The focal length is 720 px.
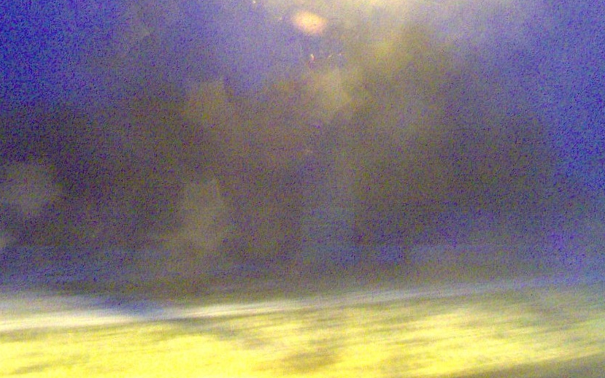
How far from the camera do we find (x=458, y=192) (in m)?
30.0

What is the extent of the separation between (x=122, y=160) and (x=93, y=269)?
5241 millimetres

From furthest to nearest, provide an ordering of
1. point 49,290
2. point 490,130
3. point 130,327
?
point 490,130 > point 49,290 > point 130,327

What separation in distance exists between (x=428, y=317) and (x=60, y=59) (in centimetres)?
1094

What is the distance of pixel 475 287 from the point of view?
1788 cm

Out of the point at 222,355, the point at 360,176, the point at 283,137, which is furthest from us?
the point at 360,176

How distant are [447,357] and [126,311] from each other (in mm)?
7024

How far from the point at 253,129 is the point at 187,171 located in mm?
1951

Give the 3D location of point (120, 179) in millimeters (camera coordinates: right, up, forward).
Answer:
(-4422, 217, 17440)

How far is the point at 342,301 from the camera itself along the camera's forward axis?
13.9m

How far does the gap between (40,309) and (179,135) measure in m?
6.99

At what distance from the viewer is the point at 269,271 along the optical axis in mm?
21905

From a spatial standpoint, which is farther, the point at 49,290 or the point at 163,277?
the point at 163,277

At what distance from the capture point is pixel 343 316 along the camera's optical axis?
11.2m

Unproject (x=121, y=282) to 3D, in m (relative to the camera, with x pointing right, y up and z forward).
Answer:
(-4.54, -2.26, 17.94)

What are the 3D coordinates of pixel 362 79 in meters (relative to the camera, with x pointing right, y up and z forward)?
(1.68, 2.98, 20.53)

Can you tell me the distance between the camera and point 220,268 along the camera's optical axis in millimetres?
23523

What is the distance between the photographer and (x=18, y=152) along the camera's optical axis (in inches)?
924

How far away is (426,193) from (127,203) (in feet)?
51.6

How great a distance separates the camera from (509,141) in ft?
101

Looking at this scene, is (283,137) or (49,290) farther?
(283,137)

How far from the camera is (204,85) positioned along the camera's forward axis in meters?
18.8

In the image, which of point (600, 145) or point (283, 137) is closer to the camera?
point (283, 137)
